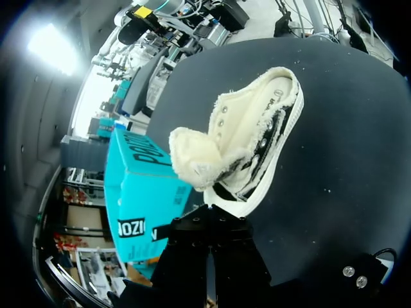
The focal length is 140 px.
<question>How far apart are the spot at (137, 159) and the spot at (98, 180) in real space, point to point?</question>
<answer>Around 394.1 cm</answer>
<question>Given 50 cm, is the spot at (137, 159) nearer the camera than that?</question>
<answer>Yep</answer>
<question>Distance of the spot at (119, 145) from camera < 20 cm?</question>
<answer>Nope</answer>
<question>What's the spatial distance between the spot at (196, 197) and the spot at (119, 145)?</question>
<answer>Around 23.6 cm</answer>
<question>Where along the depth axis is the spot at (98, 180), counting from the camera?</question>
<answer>Around 279.7 cm</answer>
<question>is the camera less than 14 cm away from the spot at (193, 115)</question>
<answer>Nope</answer>
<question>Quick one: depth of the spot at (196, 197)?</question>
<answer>Around 29.1 cm</answer>
